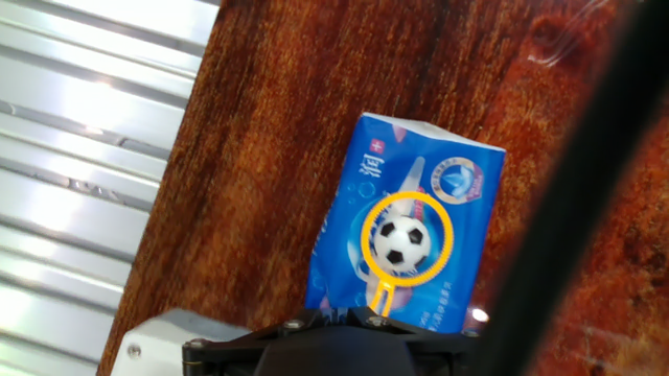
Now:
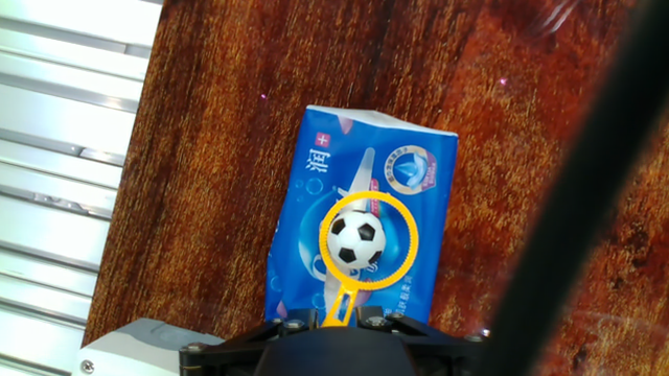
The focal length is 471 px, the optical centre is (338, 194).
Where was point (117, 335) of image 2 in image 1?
[159, 322]
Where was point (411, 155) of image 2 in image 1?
[458, 166]
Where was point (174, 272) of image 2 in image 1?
[210, 265]
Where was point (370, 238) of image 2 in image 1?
[418, 243]
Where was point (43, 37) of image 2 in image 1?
[96, 25]
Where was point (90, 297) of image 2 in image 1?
[122, 285]
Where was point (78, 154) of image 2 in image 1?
[120, 144]
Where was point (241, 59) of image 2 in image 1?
[293, 64]
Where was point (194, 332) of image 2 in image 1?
[227, 324]
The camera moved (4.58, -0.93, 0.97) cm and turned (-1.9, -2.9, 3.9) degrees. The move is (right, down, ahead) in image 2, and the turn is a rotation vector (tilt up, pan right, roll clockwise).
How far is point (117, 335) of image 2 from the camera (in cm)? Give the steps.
Match in image 1: (159, 322)
Lens distortion: small
With the camera's turn undone = (159, 322) rotated by (1.9, 2.9, -3.9) degrees = (195, 314)
Parallax in x = 195 - 117 = 78 px
Pixels from centre = 195 - 338 = -143 px
Depth = (focal length * move right - pixels from centre * move ahead) / parallax = (471 * 4.58 - (-143) * 0.97) / 78 = (2157.18 - (-138.71)) / 78 = 2295.89 / 78 = 29.4 cm
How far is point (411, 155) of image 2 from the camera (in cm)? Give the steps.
Match in image 1: (458, 166)
Lens distortion: small
With the camera's turn undone = (458, 166) rotated by (1.9, 2.9, -3.9) degrees = (481, 141)
Parallax in x = 481 - 411 = 70 px
Pixels from centre = 481 - 338 = 143 px
Depth = (focal length * move right - pixels from centre * move ahead) / parallax = (471 * 4.58 - 143 * 0.97) / 70 = (2157.18 - 138.71) / 70 = 2018.47 / 70 = 28.8 cm
